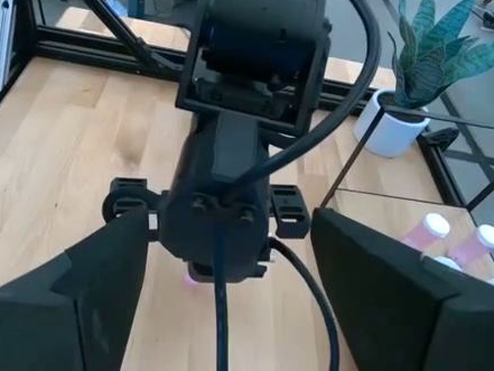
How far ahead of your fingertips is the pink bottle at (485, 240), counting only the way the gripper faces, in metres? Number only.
0.253
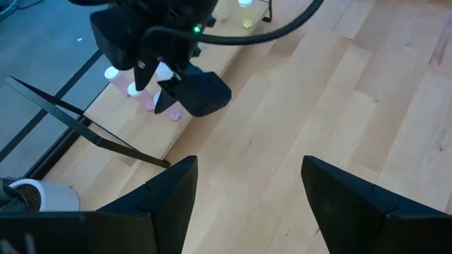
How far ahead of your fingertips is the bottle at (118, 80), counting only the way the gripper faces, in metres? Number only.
0.313
